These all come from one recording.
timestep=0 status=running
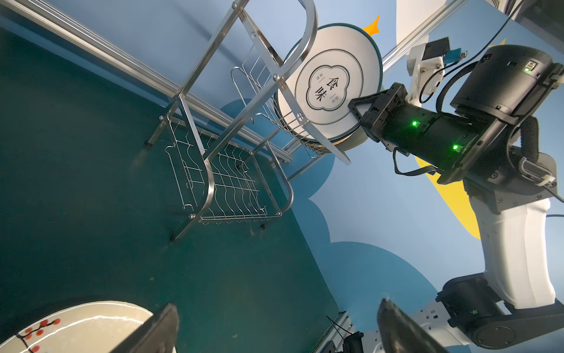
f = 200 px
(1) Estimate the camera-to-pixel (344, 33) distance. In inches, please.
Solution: I'd say 14.2 inches.
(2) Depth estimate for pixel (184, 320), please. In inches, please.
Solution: I'd estimate 12.9 inches.
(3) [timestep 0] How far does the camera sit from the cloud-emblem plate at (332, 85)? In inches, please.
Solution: 15.6 inches.
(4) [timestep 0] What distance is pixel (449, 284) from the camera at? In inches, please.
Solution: Maybe 15.5 inches.
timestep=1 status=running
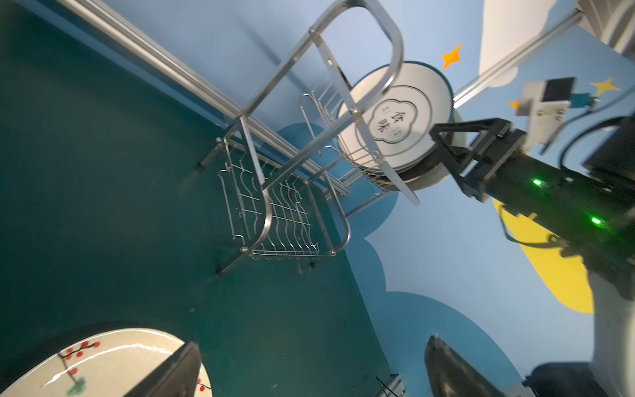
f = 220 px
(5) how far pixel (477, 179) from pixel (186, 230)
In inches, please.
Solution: Estimated: 17.1 inches.
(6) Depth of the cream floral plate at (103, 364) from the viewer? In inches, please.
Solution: It's 8.9 inches away.
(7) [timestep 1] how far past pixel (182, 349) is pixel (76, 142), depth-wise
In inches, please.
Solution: 8.9 inches behind.
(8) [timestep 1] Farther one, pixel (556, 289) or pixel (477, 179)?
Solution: Pixel (556, 289).
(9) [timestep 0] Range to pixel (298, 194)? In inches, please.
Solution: 36.7 inches.
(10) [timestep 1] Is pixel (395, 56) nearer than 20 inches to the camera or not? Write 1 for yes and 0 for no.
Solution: 1
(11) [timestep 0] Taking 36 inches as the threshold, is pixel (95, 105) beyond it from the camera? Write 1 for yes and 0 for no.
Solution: 0
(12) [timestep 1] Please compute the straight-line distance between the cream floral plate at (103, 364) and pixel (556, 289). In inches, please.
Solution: I'd say 37.0 inches.
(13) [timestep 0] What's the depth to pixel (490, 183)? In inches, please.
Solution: About 9.2 inches.
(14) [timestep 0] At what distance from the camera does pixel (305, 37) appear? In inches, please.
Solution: Its depth is about 9.8 inches.
